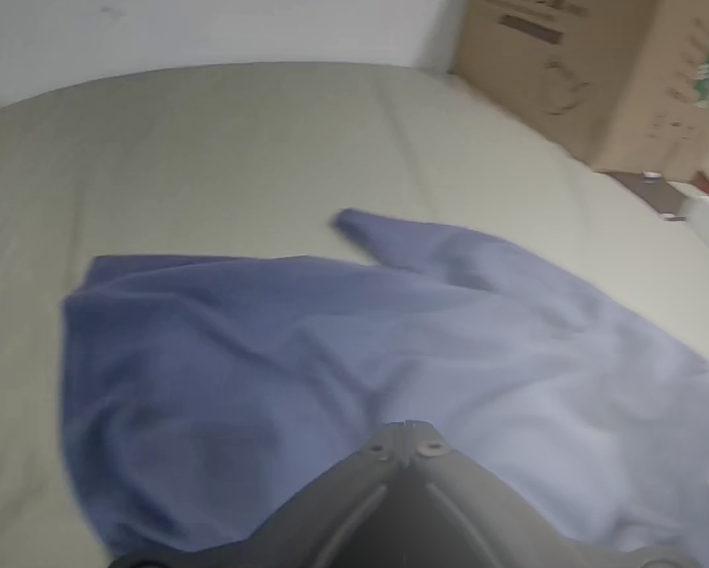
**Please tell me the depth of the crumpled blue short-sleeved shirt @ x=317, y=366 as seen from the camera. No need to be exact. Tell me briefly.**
Depth: 9 inches.

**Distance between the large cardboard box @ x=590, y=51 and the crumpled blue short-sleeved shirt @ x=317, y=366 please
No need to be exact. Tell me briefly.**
Just about 29 inches.

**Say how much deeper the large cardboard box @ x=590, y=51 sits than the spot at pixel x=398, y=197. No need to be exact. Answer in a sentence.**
It's 5 inches deeper.

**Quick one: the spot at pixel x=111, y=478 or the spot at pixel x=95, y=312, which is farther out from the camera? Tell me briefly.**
Looks like the spot at pixel x=95, y=312.

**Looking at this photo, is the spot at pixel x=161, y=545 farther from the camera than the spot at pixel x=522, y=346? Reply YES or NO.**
NO

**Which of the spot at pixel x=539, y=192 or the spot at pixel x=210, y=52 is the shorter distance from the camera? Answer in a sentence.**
The spot at pixel x=539, y=192 is closer.

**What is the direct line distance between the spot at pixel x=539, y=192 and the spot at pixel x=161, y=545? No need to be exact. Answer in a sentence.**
They're about 22 inches apart.

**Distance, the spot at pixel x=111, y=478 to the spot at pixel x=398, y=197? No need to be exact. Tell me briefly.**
Roughly 15 inches in a straight line.

